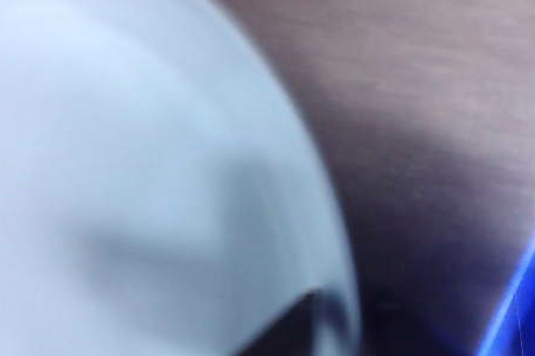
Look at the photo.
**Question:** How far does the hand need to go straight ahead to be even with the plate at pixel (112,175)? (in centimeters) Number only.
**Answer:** 2.5

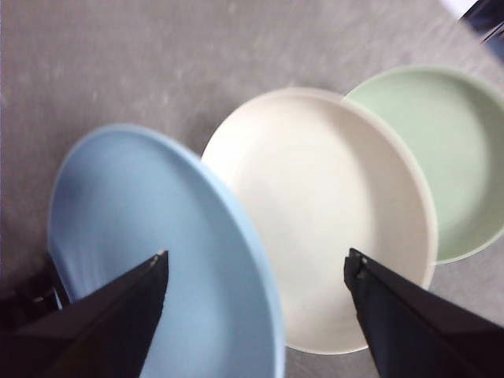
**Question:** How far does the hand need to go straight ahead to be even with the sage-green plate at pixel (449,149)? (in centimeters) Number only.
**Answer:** 23.8

